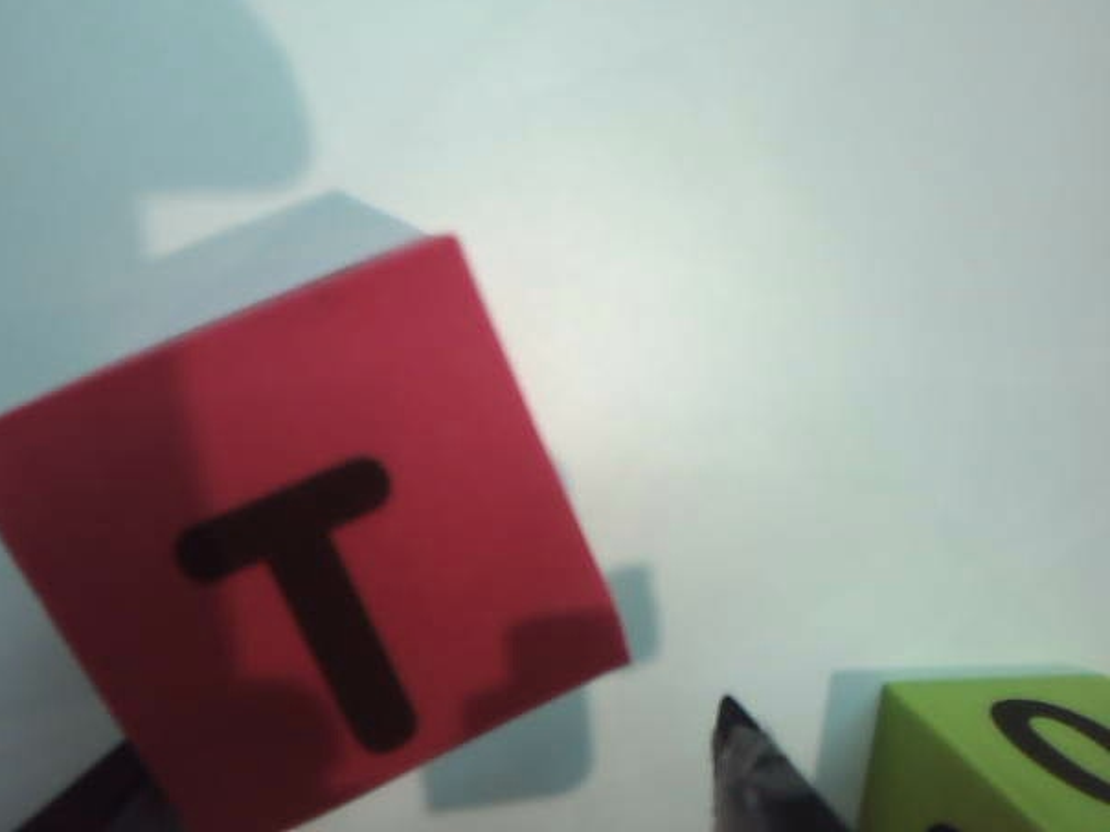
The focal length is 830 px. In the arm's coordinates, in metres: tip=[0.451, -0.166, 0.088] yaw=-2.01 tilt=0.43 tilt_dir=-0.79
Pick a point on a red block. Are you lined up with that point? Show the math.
Red block: at (283, 665)
Spot straight below the gripper: (456, 727)
Gap right in the image ≈ -0.018 m
Gap up in the image ≈ 0.012 m
Image right, in the arm's axes = (cos(yaw), sin(yaw)) = (cos(-2.01), sin(-2.01)) = (-0.425, -0.905)
Image up, in the arm's axes = (-sin(yaw), cos(yaw)) = (0.905, -0.425)
Move = gap right × image right + gap up × image up = -0.018 × (-0.425, -0.905) + 0.012 × (0.905, -0.425) = (0.019, 0.011) m
Goal = tip + move = (0.451, -0.166) + (0.019, 0.011) = (0.470, -0.155) m
Distance to move = √(0.019² + 0.011²) = 0.022 m
Lined up (within 0.02 m)? 0.022 ≥ 0.02, so no
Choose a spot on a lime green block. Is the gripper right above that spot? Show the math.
Lime green block: at (973, 753)
Spot straight below the gripper: (456, 727)
Gap right in the image ≈ 0.086 m
Gap up in the image ≈ -0.024 m
Image right, in the arm's axes = (cos(yaw), sin(yaw)) = (cos(-2.01), sin(-2.01)) = (-0.425, -0.905)
Image up, in the arm's axes = (-sin(yaw), cos(yaw)) = (0.905, -0.425)
Move = gap right × image right + gap up × image up = 0.086 × (-0.425, -0.905) + (-0.024) × (0.905, -0.425) = (-0.058, -0.068) m
Goal = tip + move = (0.451, -0.166) + (-0.058, -0.068) = (0.393, -0.234) m
Distance to move = √((-0.058)² + (-0.068)²) = 0.089 m
Lined up (within 0.02 m)? 0.089 ≥ 0.02, so no
